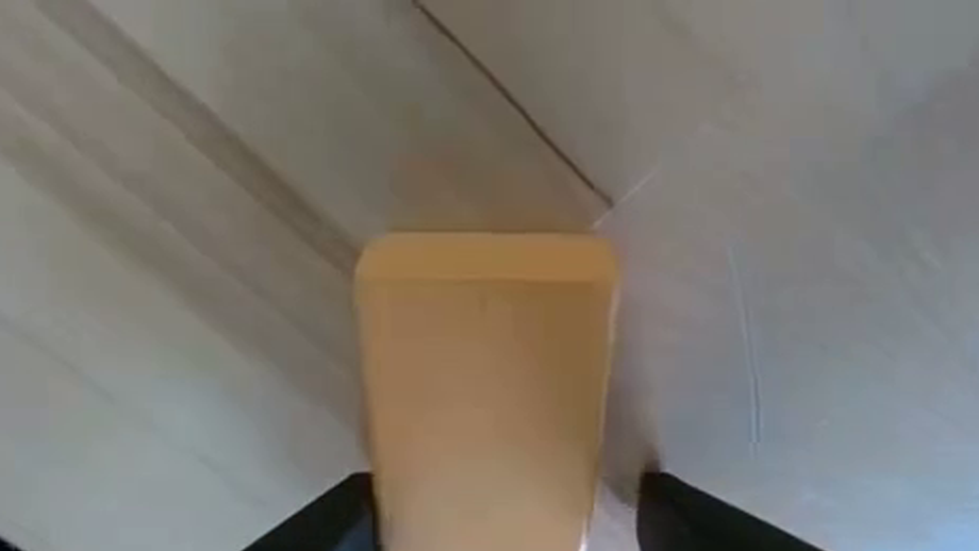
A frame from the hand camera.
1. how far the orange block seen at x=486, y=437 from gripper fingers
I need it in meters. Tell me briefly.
The orange block seen at x=486, y=437 is located 0.021 m from the end effector's fingertips.
